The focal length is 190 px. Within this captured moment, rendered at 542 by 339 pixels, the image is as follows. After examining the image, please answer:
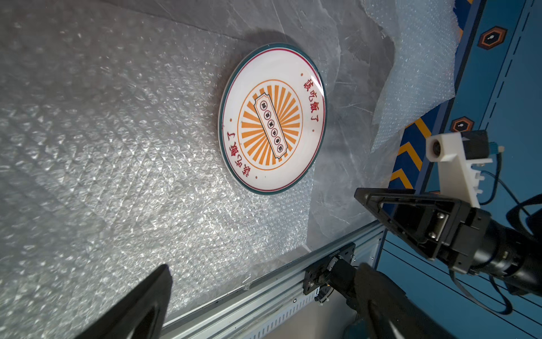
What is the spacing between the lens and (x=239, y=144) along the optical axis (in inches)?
9.39

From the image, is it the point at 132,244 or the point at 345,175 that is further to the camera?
the point at 345,175

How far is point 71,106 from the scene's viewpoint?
0.147m

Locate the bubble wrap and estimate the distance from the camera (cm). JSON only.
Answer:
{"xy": [117, 147], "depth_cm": 17.0}

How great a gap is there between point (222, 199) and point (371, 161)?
395 millimetres

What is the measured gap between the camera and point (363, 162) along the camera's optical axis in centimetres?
45.0

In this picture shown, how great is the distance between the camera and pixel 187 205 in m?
0.223

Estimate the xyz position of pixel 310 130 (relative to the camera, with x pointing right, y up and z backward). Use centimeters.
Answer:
(7.2, 5.5, -30.6)

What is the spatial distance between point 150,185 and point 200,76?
0.381 feet

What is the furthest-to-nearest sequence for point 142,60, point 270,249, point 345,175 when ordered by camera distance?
point 345,175, point 270,249, point 142,60

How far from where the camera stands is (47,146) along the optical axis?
145 millimetres

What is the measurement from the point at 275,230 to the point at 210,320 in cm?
16.2

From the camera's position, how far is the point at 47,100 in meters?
0.139

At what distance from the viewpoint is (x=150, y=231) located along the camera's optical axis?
0.206 meters

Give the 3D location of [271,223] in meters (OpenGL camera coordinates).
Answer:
(0.010, -0.088, -0.317)

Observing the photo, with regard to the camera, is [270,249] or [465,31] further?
[465,31]

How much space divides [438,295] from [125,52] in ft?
2.875

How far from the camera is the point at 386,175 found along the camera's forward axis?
1.815 feet

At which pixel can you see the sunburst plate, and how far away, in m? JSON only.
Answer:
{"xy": [273, 117], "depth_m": 0.261}
